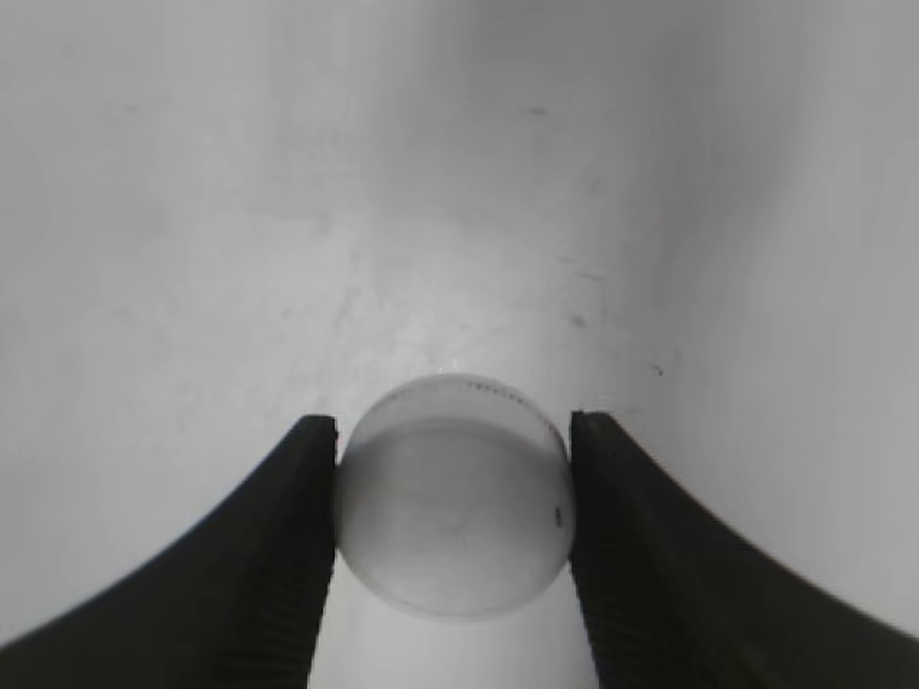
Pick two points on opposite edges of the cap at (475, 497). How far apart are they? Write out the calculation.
Actual size ≈ 3.7 cm
Edges: (336, 497), (572, 497)
Size in the image = 572 - 336 = 236 px
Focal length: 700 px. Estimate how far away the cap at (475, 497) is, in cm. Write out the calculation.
Depth = focal length * actual size / size in the image = 700 * 3.7 / 236 = 11.0 cm
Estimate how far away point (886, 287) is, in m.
0.209
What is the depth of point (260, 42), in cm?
19.3
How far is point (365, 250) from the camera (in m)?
0.209
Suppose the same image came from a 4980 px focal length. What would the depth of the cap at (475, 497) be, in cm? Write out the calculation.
Depth = focal length * actual size / size in the image = 4980 * 3.7 / 236 = 78.1 cm
